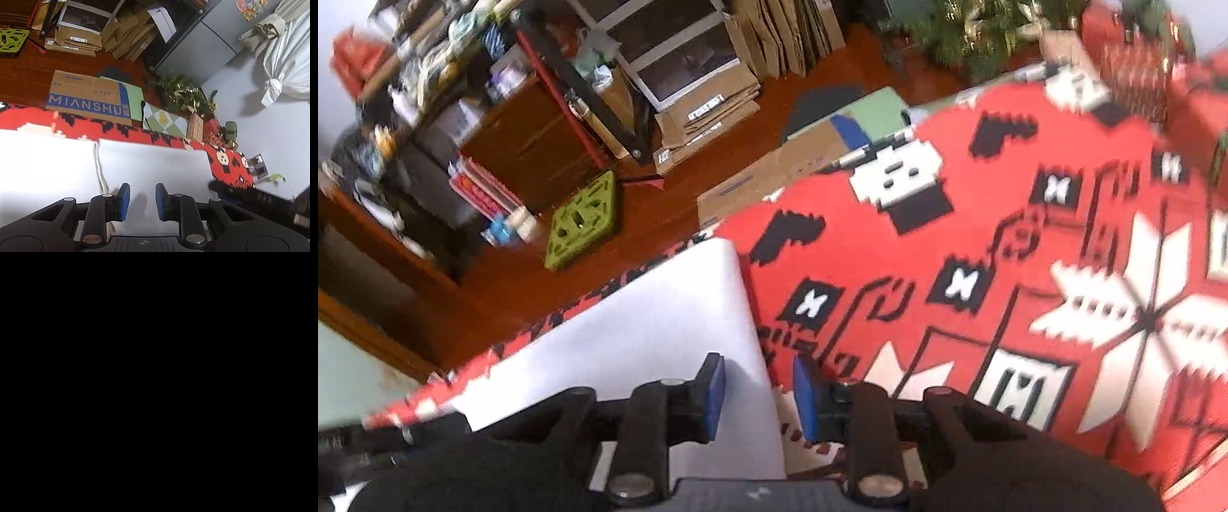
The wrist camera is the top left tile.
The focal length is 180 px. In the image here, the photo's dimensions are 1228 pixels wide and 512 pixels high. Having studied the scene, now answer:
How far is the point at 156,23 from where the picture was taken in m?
1.13

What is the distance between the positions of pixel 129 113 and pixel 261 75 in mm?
1120

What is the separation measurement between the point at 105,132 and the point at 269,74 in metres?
1.35

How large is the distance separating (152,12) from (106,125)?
117.9cm

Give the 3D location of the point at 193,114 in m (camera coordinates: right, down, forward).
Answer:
(0.302, -0.098, 1.372)

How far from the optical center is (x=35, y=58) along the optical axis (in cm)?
84.0

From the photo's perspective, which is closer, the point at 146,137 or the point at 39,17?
the point at 146,137

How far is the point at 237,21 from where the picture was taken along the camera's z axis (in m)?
1.09

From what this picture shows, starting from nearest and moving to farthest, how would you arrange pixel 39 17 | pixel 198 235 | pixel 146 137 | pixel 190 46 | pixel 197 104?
1. pixel 198 235
2. pixel 146 137
3. pixel 39 17
4. pixel 190 46
5. pixel 197 104

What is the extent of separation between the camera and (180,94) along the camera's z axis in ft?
4.62

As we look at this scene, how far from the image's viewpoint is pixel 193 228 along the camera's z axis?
0.203 feet

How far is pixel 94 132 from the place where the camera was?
0.22m

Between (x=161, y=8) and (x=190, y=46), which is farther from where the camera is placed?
(x=190, y=46)

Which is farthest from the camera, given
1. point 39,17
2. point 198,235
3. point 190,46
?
point 190,46

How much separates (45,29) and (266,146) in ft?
5.92

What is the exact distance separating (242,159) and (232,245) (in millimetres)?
461

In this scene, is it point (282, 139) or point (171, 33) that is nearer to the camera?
point (282, 139)

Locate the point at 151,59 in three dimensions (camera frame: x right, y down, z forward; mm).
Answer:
(-25, -592, 1479)

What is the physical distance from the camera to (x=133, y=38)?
1219mm

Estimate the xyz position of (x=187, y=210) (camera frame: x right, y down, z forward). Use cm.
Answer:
(1.7, 4.0, 7.7)

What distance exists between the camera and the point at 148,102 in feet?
4.03

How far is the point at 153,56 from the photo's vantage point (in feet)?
4.79

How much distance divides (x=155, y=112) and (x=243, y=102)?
782 mm
